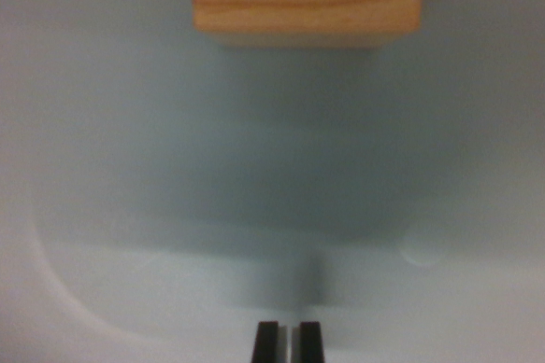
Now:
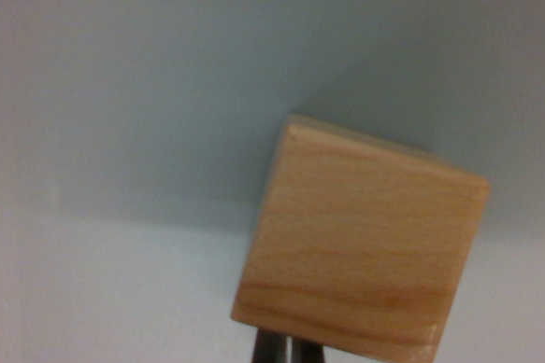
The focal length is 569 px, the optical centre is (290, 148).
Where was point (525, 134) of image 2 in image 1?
out of view
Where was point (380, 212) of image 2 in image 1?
out of view
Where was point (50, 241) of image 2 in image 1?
out of view
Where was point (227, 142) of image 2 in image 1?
out of view
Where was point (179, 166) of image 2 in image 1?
out of view
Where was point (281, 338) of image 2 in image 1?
on the gripper
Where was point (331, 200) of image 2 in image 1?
out of view
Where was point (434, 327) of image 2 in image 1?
moved
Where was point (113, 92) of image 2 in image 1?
out of view
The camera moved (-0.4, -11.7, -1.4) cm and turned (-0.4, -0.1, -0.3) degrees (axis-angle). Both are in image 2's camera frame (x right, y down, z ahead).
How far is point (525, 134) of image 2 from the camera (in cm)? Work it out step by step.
Match in image 1: out of view, so can't triangulate
Estimated depth: about 15.2 cm
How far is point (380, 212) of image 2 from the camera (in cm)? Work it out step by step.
Match in image 1: out of view, so can't triangulate
Estimated depth: about 11.7 cm
